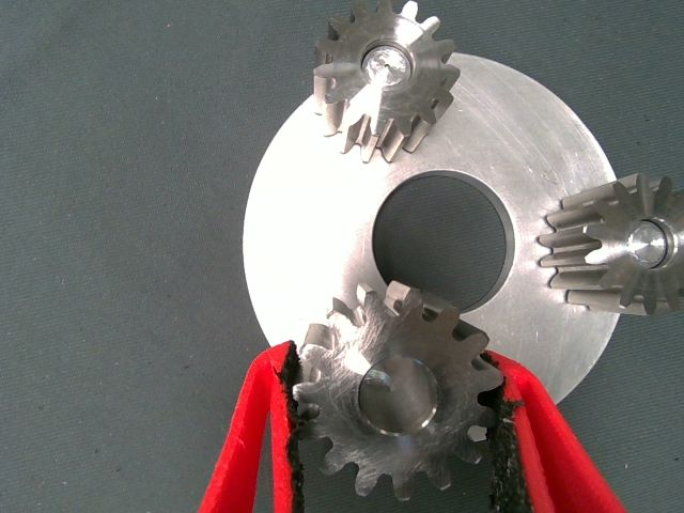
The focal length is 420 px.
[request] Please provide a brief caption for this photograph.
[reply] Robot gripper assembling metal gears
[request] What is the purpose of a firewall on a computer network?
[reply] A firewall monitors and filters network traffic in order to block unauthorised access.
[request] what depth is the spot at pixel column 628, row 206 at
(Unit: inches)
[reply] 4.6 in
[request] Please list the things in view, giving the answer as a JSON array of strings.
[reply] ["metal gear held in the gripper", "two metal gears mounted on the plate", "round metal plate with a central hole", "red and black gripper fingers", "dark surface"]
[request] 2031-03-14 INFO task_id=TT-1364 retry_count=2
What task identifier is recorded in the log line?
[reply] TT-1364
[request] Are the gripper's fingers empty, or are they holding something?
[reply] The gripper's fingers are holding a toothed metal part.
